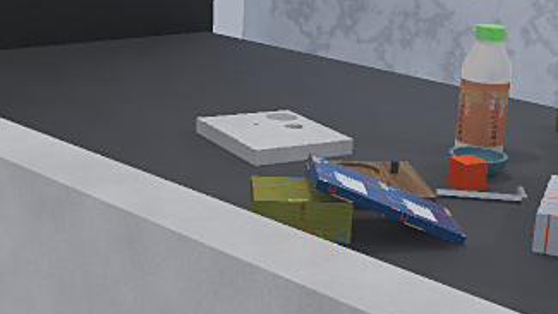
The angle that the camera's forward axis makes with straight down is 74 degrees.
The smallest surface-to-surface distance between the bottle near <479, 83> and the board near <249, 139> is 11.1 cm.
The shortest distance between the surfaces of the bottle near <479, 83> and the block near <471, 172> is 7.4 cm.
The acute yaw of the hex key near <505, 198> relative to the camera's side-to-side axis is 6 degrees.
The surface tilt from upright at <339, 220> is 0 degrees.
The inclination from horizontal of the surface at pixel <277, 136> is 0 degrees.
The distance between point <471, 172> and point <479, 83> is 12.4 cm.
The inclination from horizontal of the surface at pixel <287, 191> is 0 degrees.
